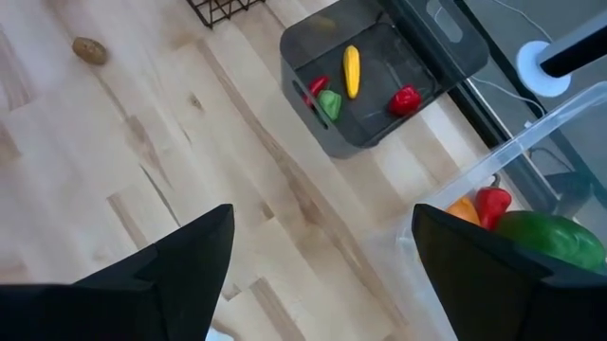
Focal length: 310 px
Operator: With respect to the gripper's fingertips, which is closer: the green fruit at (544, 232) or the red chili at (494, 199)?
Robot: green fruit
Operator: Assuming the green pepper at (329, 98) stays put, should the green fruit at (544, 232) be carried down or up in the picture to reach it?
Robot: up
Operator: The green fruit at (544, 232) doesn't move. Which way, right or left, does the green pepper at (329, 98) need to travel in the image to reach it?
Robot: right
Operator: gripper goes 390 mm forward, fingertips short of the green pepper at (329, 98)?
Robot: No
